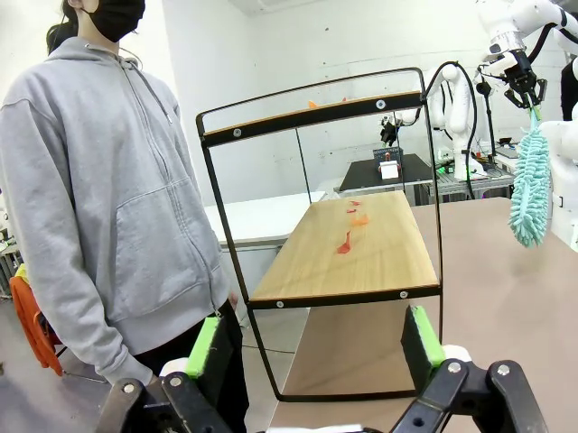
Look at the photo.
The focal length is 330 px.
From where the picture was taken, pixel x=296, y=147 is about 3.52 m away.
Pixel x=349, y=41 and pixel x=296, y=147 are 1.31 m apart.
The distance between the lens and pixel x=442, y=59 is 2.90 m.
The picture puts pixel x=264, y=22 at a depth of 3.13 m.
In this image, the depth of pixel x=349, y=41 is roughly 3.05 m.
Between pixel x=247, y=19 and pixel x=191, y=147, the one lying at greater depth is pixel x=247, y=19.
